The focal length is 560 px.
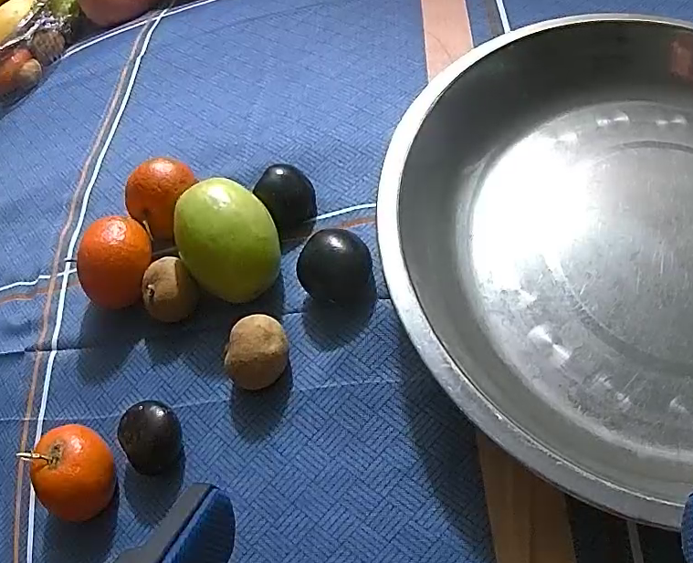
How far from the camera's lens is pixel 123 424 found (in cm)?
19.6

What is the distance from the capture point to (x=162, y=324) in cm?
23.5

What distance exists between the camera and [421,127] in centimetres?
21.4

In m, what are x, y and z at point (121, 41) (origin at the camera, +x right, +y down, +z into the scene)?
(-0.179, -0.184, 0.380)

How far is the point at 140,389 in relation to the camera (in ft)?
0.728

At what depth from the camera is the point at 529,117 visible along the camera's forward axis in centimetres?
24.1

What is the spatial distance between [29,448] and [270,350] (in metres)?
0.134

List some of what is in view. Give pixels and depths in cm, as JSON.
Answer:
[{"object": "bare steel pan", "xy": [656, 489], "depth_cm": 13.5}, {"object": "green fruit", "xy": [226, 240], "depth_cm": 20.9}]

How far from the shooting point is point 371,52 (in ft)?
0.967

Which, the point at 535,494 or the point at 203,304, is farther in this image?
the point at 203,304

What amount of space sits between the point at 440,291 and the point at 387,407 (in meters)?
0.045

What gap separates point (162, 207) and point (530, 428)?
17.8 cm

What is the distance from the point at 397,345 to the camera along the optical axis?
20.2 cm

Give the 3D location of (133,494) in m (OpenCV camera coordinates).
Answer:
(-0.087, 0.080, 0.199)

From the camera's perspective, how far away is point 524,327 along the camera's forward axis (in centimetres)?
19.6

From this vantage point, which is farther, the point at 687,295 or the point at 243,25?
the point at 243,25

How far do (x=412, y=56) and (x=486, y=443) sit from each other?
0.681 ft

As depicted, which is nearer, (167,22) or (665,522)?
(665,522)
